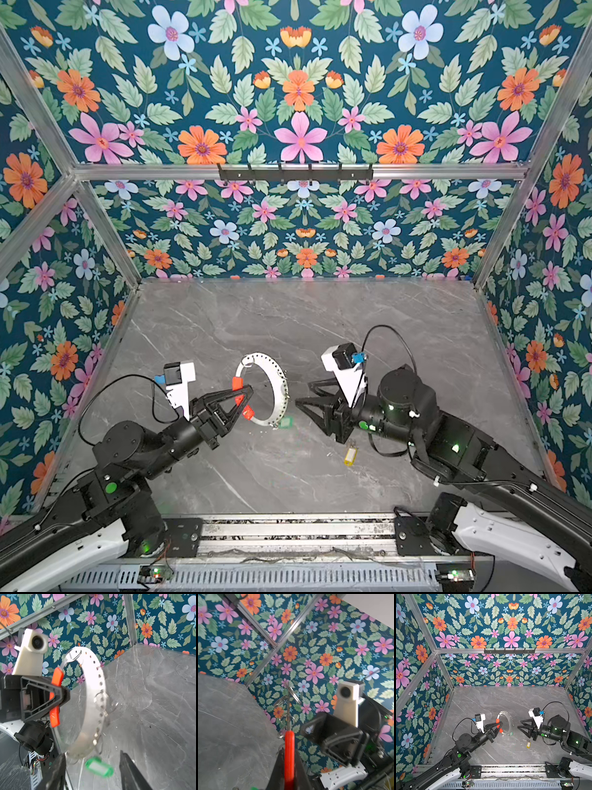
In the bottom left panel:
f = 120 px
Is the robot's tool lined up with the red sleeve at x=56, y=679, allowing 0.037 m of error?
no
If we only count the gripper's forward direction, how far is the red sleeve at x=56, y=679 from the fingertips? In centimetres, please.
9.7
